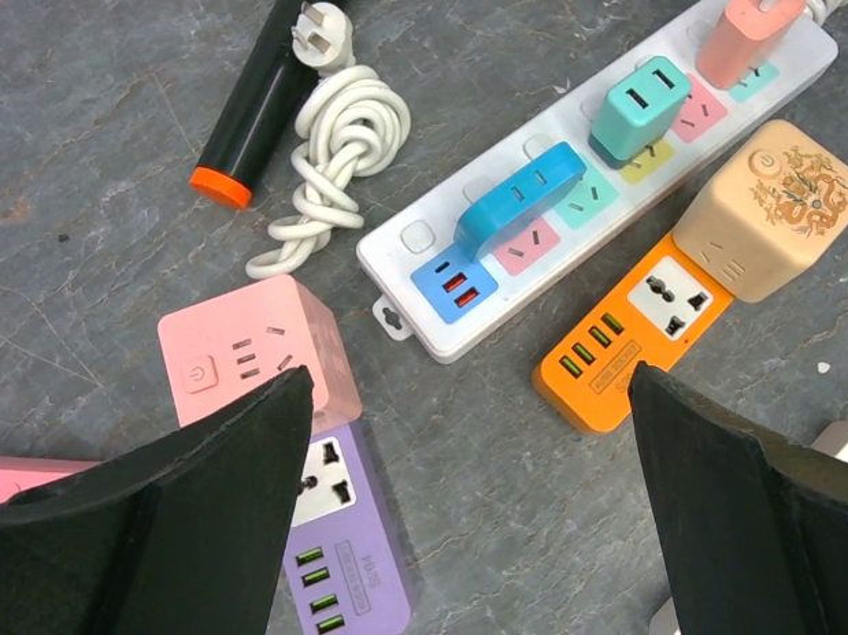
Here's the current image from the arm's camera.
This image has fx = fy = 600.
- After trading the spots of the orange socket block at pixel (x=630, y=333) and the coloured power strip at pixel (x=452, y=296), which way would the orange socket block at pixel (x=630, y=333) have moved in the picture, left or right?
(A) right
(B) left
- B
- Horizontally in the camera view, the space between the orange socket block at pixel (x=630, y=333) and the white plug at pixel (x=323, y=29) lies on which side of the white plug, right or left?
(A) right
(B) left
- A
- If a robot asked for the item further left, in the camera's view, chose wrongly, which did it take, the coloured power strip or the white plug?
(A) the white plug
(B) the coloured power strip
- B
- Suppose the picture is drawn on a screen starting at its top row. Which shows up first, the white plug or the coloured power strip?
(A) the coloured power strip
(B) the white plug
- B
